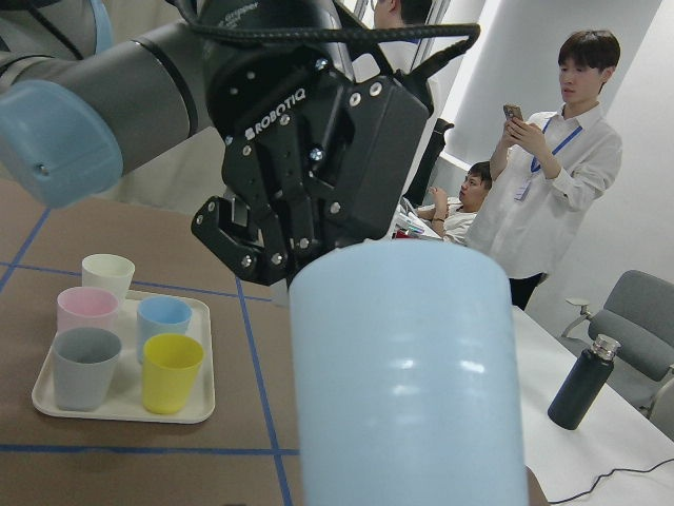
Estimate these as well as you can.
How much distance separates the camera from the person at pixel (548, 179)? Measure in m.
1.720 m

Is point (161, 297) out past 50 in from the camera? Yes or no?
no

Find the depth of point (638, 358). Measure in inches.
90.8 in

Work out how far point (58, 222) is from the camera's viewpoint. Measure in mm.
1027 mm

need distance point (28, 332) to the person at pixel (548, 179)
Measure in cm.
160.8 cm

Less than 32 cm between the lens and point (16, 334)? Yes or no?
no

